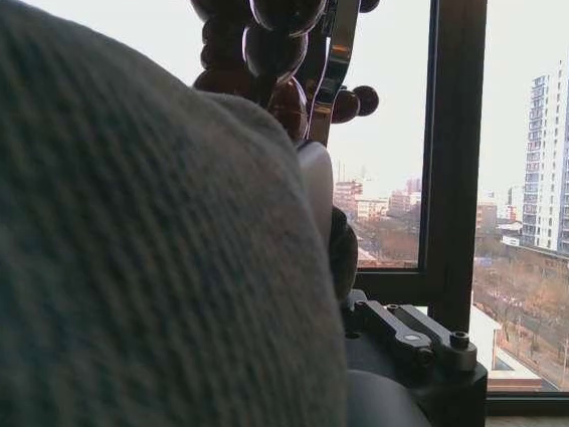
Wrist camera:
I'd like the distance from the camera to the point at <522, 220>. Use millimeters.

1199

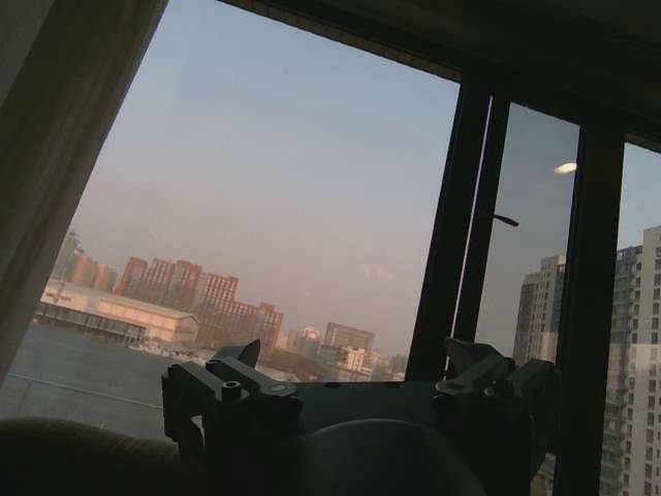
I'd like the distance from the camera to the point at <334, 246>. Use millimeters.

1282

